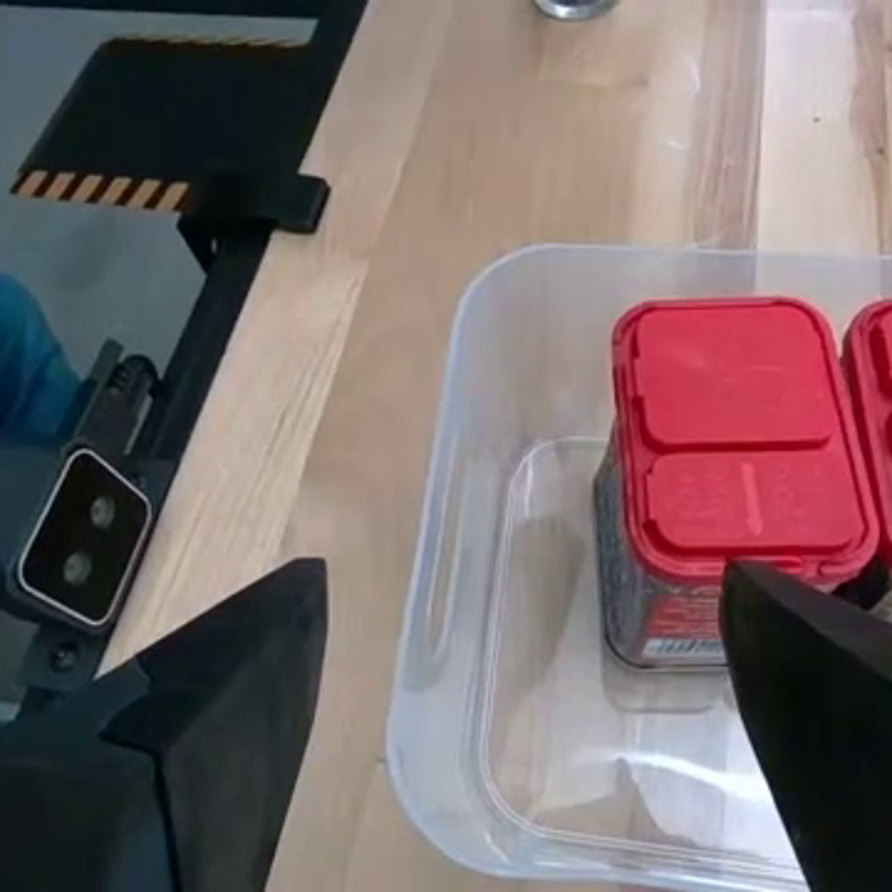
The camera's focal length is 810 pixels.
**Question:** Quick one: is the red tins near (734, 472) leftward of the tool tip?
**Answer:** no

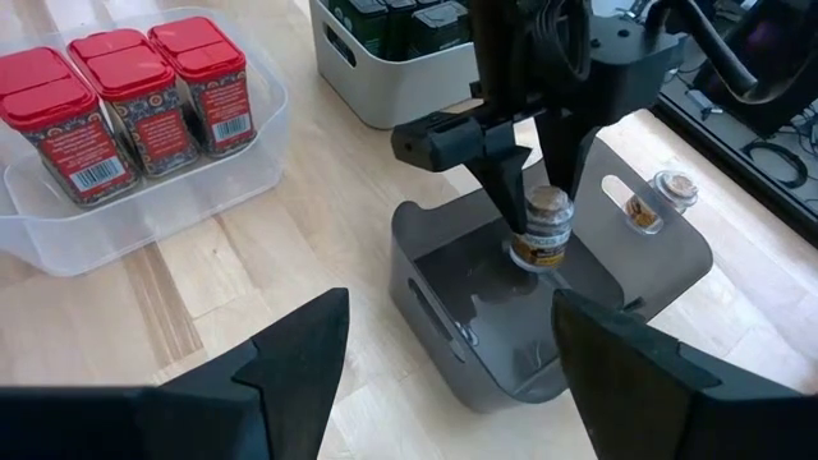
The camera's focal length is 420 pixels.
**Question:** Quick one: is the open dark smoky tray near (665, 262) leftward of the tool tip?
**Answer:** no

